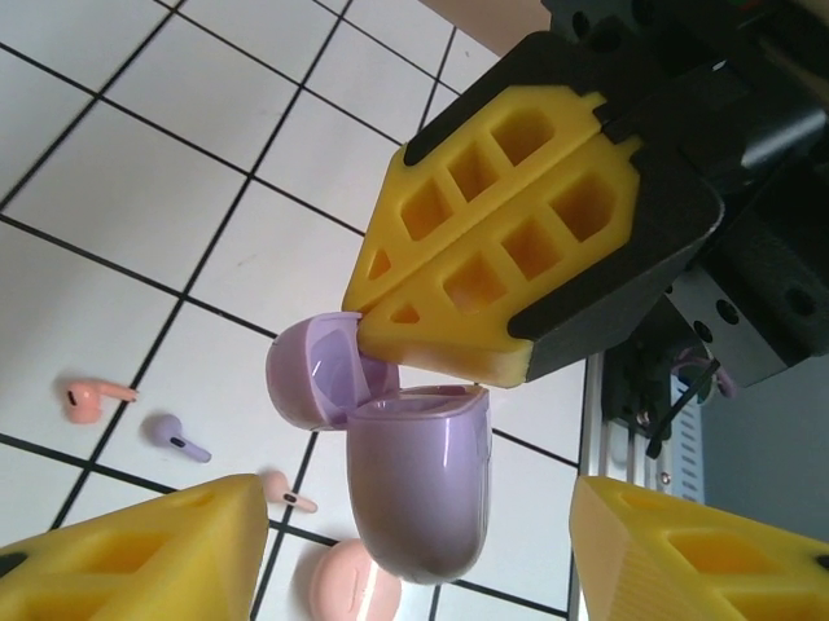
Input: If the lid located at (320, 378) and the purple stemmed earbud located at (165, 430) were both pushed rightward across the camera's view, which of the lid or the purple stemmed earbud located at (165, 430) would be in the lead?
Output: The lid
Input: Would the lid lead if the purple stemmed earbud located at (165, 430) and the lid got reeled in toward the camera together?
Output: Yes
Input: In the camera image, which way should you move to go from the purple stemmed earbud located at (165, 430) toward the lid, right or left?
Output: Right
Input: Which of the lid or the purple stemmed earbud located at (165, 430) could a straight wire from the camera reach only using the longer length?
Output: The purple stemmed earbud
